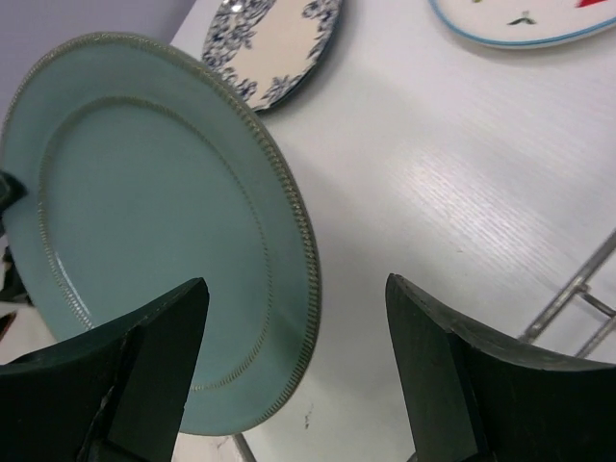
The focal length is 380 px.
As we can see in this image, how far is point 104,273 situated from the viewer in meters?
0.23

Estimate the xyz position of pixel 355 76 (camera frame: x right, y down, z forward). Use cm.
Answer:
(4.6, -15.8, 38.2)

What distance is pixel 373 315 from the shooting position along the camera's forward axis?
0.32m

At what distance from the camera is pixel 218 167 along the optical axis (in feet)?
0.54

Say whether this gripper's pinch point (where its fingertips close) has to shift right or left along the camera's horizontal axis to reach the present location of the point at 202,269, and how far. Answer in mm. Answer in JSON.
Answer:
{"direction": "left", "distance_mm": 48}

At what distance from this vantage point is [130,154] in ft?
0.61

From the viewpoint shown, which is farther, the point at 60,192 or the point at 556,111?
the point at 556,111

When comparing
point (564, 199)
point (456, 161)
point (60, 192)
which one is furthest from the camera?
point (456, 161)

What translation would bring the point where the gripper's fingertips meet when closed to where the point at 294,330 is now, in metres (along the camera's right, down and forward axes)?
(-0.001, 0.021, 0.007)

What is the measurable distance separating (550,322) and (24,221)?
0.35 metres

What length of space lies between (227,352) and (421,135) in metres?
0.24

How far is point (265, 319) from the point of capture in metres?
0.17

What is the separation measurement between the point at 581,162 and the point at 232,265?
0.803 ft

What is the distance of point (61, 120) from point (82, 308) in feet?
0.39

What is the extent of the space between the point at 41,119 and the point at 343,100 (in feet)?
0.87

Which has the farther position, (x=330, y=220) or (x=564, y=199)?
(x=330, y=220)

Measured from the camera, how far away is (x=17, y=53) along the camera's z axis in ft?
1.74

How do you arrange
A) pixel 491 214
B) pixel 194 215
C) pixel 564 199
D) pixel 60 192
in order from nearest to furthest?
pixel 194 215 < pixel 60 192 < pixel 564 199 < pixel 491 214

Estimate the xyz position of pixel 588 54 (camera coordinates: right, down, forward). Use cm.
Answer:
(19.9, -12.8, 26.8)

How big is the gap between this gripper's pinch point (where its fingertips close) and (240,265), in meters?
0.04

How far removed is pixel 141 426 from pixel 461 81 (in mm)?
333

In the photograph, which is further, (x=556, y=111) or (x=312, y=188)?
(x=312, y=188)

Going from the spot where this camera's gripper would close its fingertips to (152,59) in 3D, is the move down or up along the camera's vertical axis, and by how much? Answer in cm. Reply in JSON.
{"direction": "up", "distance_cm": 8.9}

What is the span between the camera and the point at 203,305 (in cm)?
14.2

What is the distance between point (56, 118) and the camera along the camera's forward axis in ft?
0.65

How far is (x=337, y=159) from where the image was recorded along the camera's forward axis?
1.229ft

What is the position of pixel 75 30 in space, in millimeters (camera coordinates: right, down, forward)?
(-343, -298, 550)
